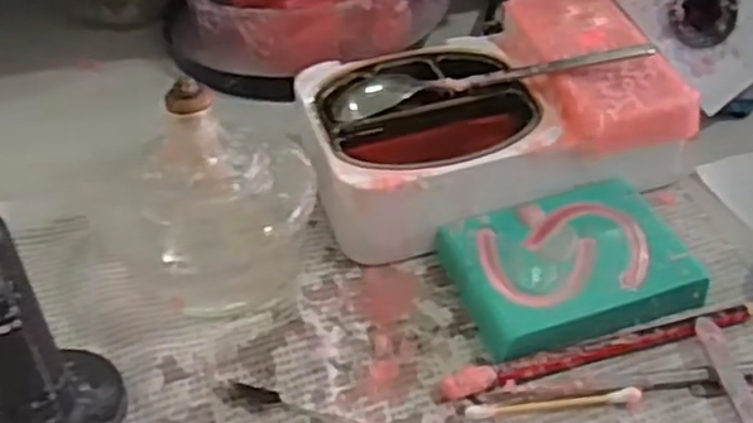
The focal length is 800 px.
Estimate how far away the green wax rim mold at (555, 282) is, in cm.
38.2
